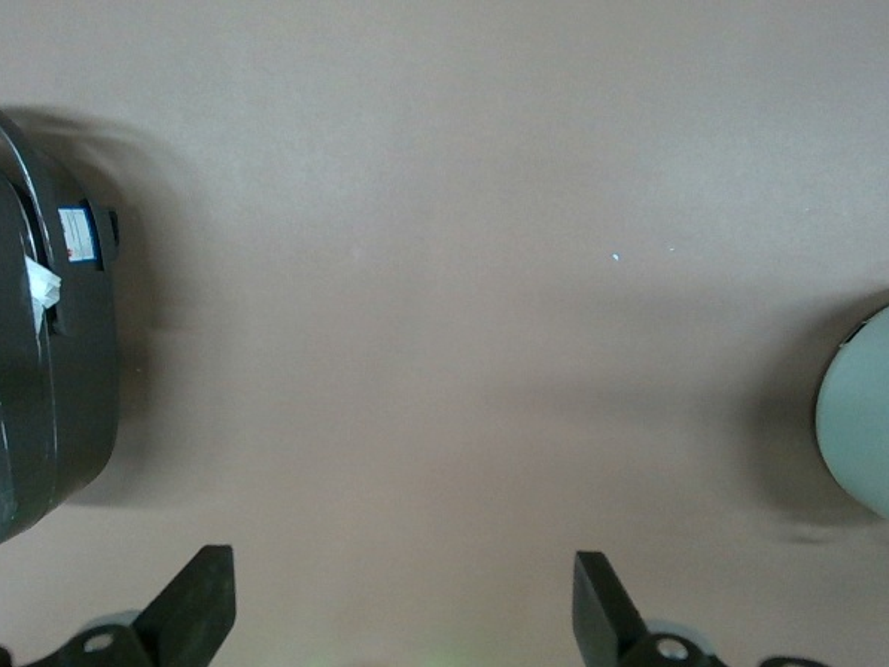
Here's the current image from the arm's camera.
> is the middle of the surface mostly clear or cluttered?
mostly clear
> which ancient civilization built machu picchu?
the inca
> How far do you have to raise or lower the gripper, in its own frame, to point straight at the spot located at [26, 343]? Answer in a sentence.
That's 54 mm up, gripper frame.
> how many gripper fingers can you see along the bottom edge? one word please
two
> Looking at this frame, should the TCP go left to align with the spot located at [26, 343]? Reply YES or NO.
YES.
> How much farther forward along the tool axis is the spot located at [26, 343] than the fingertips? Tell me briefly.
278 mm forward.
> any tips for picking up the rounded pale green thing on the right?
move closer, then grip it gently
